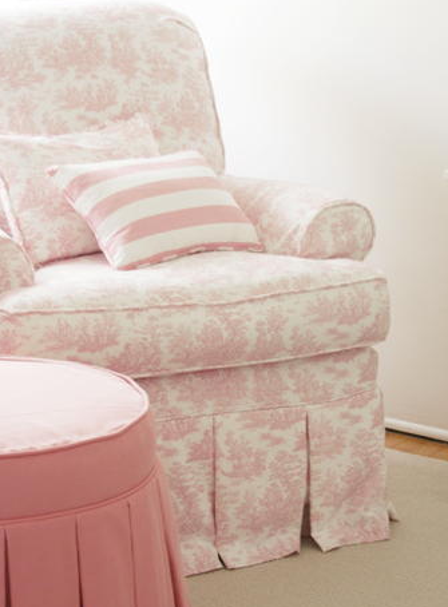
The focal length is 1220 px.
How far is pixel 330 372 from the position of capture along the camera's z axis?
2.29m

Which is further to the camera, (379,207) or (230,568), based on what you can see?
(379,207)

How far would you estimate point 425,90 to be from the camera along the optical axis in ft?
9.25

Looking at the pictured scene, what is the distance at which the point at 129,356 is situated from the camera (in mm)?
2078

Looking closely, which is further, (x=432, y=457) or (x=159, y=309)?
(x=432, y=457)

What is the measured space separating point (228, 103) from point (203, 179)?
743 millimetres

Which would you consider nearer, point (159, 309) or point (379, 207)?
point (159, 309)

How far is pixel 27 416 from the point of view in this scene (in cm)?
163

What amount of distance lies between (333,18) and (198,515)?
4.29ft

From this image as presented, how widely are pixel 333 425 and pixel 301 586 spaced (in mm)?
299

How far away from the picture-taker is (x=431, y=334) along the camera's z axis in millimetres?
2931

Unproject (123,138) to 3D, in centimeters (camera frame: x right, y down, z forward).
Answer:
(-21, -35, 257)

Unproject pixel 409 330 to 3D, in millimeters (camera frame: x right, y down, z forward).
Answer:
(444, 64, 2966)

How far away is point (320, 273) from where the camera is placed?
7.42ft

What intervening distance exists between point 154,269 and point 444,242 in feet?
2.83

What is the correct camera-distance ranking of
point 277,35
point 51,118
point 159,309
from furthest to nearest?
1. point 277,35
2. point 51,118
3. point 159,309

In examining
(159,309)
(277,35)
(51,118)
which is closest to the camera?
(159,309)

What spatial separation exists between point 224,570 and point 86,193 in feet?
2.50

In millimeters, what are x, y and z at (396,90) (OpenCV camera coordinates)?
(403, -498, 2863)

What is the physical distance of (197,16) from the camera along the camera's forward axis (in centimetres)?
318

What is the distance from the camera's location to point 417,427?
2988 millimetres

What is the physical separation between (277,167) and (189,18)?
44 cm

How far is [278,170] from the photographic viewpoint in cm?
310
